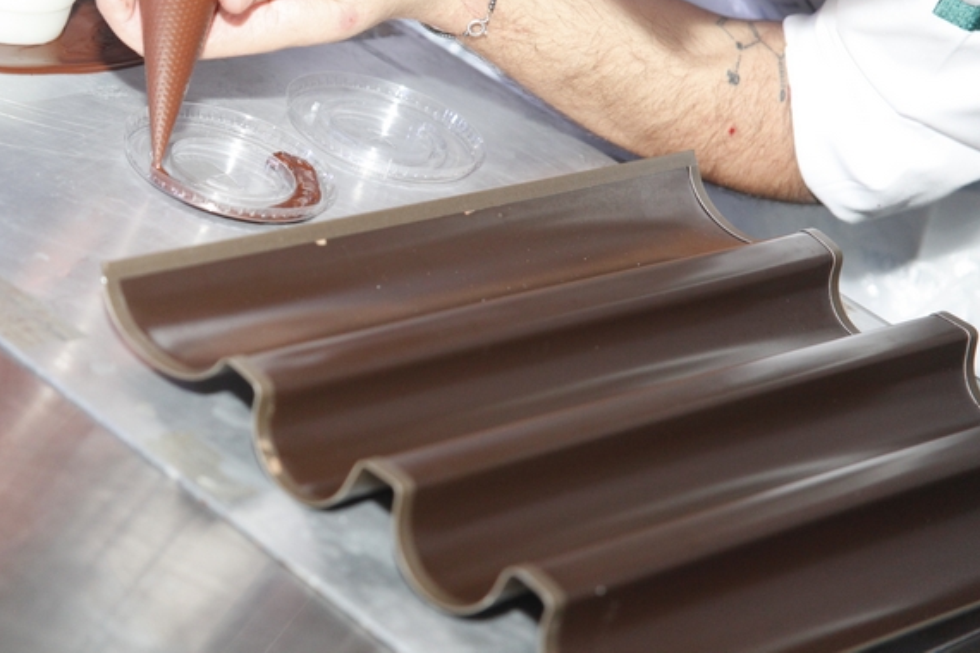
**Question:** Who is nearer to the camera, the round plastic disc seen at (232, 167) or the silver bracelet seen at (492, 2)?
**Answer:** round plastic disc

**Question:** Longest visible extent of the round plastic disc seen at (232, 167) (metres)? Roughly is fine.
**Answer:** 0.09

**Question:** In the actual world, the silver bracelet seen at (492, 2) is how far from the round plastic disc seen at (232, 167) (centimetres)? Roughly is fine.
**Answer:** 21

